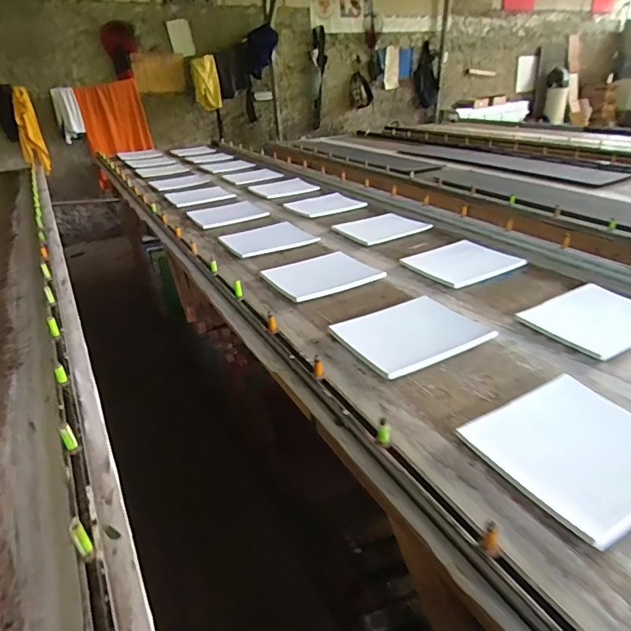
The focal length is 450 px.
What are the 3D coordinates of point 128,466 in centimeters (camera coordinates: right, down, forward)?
(-83.4, 67.3, 198.4)

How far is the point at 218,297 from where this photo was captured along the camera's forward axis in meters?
1.11

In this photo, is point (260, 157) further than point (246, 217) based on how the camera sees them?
Yes

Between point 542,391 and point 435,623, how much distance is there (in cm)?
38.8

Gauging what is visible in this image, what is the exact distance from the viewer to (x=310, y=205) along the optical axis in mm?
1821

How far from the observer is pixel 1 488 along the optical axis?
636mm

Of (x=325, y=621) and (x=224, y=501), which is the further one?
(x=224, y=501)

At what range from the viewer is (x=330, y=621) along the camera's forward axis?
1.30 m

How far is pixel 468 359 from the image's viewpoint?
86.5 centimetres

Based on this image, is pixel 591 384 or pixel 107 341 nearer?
pixel 591 384

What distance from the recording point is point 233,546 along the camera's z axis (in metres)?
1.50

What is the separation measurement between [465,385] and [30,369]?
839 millimetres

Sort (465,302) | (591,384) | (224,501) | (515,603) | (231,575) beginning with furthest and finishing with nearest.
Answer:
(224,501), (231,575), (465,302), (591,384), (515,603)

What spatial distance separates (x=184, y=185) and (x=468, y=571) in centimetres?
212.9

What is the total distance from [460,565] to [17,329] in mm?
1040

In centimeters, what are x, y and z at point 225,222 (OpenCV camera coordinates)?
(-33.3, -34.4, 164.8)

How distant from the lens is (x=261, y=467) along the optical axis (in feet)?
5.30

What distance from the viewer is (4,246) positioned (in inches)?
62.09

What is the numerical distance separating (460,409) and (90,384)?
675 mm

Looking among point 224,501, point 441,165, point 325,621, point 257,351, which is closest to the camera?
point 257,351

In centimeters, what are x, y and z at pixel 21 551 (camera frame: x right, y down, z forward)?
(-36.0, 29.0, 54.6)

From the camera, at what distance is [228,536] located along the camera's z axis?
1521 mm

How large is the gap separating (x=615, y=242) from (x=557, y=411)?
3.938 ft
